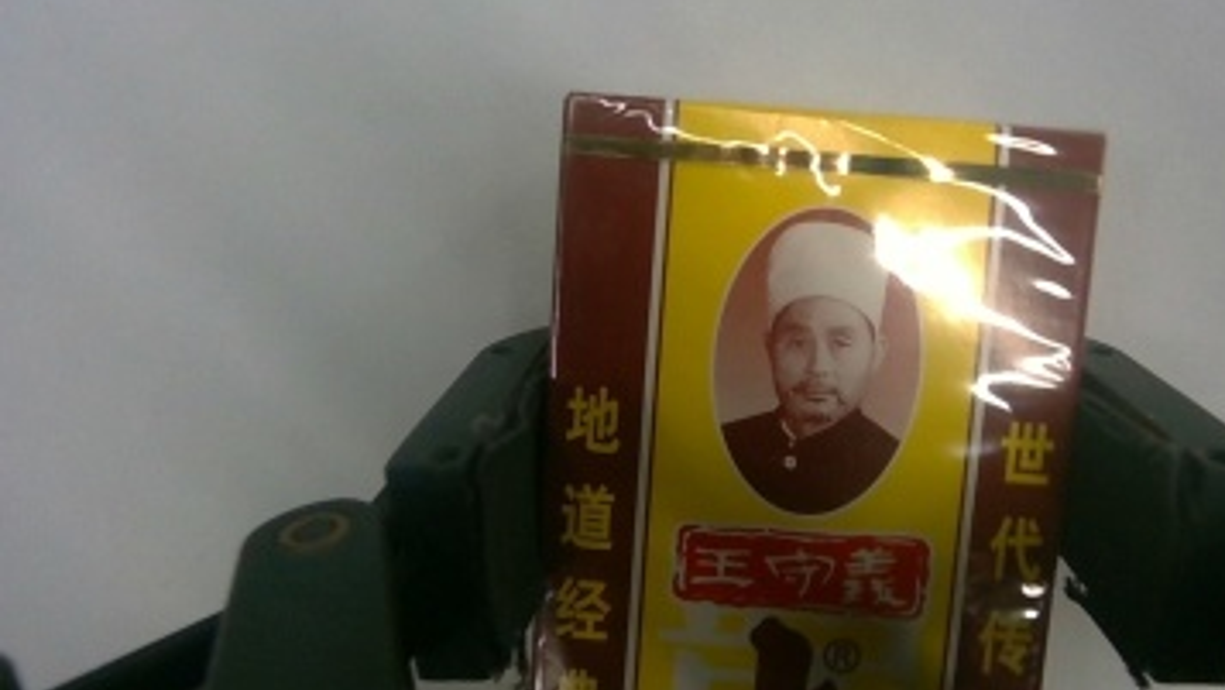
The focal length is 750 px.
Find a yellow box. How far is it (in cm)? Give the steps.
Location: (825, 441)
Edge pixels: (551, 417), (1064, 455)
Span in pixels = √((1064 - 551)² + (455 - 417)²) = 514 px
Real span ≈ 5.1 cm
Depth = focal length × real span / span in pixels = 750 × 5.1 / 514 = 7.4 cm
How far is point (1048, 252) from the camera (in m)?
0.07
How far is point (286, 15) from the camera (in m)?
0.10
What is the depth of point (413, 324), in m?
0.11
